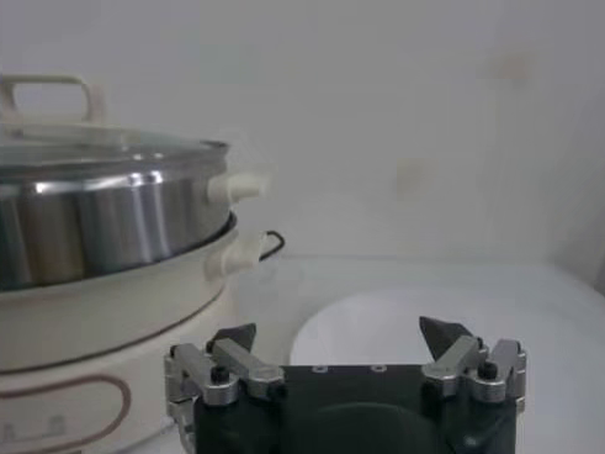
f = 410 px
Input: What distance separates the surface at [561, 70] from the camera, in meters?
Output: The depth is 0.615 m.
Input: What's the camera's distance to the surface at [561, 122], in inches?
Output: 25.1 in from the camera.
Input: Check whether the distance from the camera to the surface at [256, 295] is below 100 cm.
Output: Yes.
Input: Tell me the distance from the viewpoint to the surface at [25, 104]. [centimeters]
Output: 70.5 cm from the camera.
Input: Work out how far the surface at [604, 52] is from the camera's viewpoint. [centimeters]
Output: It's 60.2 cm away.
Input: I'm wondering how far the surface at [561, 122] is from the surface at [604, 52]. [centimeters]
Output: About 11.5 cm.
